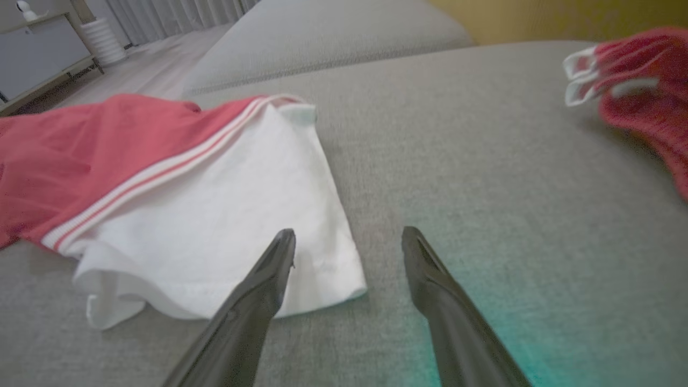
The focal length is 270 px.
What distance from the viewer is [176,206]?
13.1cm

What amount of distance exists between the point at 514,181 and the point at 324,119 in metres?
0.13

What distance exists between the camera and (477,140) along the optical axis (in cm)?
15.2

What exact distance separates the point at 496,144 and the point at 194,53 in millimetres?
2712

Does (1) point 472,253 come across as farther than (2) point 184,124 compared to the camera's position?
No

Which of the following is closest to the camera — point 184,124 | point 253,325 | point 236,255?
point 253,325

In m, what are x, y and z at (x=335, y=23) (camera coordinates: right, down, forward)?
(-0.017, -0.359, 0.489)

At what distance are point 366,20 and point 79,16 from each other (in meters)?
3.28

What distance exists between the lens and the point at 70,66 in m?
1.93

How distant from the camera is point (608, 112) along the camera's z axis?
0.13 m

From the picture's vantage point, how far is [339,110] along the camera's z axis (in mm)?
196

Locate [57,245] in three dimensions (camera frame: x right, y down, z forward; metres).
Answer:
(-0.129, 0.014, 0.114)

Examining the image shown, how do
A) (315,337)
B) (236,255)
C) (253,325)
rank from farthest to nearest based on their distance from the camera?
(236,255)
(315,337)
(253,325)

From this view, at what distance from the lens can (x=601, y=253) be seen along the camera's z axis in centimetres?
9.9

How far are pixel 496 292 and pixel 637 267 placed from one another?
55 mm

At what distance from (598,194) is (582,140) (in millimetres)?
44

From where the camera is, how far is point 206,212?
5.06 inches

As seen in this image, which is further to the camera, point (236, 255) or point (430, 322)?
point (236, 255)

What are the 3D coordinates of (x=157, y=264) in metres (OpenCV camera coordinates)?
(-0.080, 0.021, 0.112)

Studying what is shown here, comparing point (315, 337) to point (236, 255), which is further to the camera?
point (236, 255)

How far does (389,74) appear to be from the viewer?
0.793 ft

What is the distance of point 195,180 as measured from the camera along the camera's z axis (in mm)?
139

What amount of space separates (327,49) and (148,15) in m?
3.73
